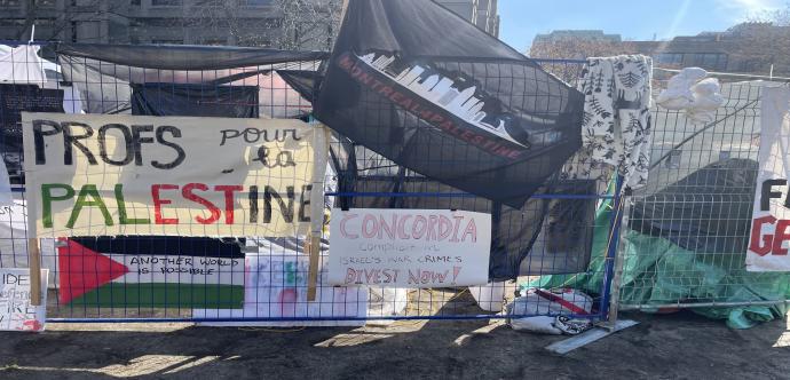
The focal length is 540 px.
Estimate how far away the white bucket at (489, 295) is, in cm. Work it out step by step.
Edges: (469, 293), (505, 293)
Real span: about 34.6 cm
Span in pixels = 505 - 469 = 36 px
Distance from the camera = focal length * real span / span in pixels = 540 * 34.6 / 36 = 519.0 cm
